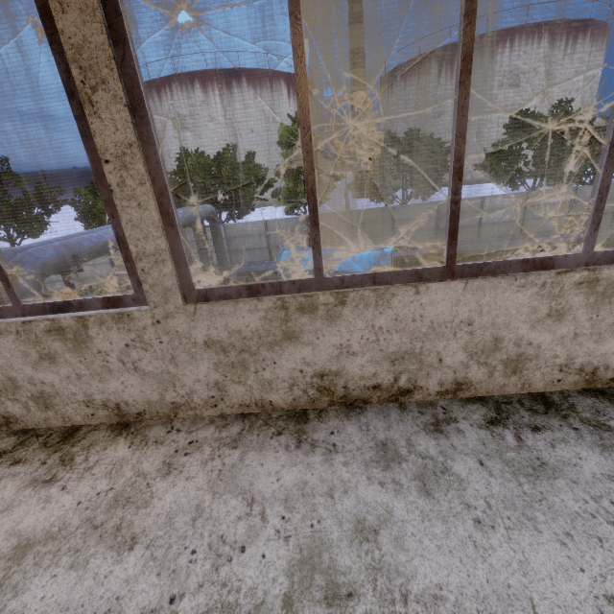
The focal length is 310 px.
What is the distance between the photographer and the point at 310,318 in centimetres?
177

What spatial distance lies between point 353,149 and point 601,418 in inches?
3197

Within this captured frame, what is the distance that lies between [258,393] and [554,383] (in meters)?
1.87

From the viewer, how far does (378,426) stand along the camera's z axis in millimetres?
1824

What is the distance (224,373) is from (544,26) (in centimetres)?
9971

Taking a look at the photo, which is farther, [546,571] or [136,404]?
[136,404]

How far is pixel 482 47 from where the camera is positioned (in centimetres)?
6769

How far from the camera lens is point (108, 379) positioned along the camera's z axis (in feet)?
6.44

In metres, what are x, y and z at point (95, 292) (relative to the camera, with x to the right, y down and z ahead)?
(-14.97, -1.05, 21.72)

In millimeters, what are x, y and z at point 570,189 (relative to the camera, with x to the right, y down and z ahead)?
(17116, -7638, 19953)

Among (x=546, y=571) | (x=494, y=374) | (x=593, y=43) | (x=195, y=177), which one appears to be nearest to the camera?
(x=546, y=571)

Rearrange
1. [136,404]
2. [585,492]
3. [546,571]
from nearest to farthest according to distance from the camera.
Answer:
[546,571], [585,492], [136,404]

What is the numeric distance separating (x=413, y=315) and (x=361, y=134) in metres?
80.5

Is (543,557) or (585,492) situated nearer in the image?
(543,557)

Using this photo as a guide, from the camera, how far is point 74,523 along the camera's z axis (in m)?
1.47

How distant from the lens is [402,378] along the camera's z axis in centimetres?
192

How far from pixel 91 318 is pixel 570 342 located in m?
2.81

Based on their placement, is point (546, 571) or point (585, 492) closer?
point (546, 571)

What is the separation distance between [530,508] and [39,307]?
107 inches

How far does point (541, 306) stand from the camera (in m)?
1.72

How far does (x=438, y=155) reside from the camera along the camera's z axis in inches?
899

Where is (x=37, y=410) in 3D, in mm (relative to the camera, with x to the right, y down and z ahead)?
(-1816, 696, 2072)

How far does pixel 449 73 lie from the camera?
2842 inches
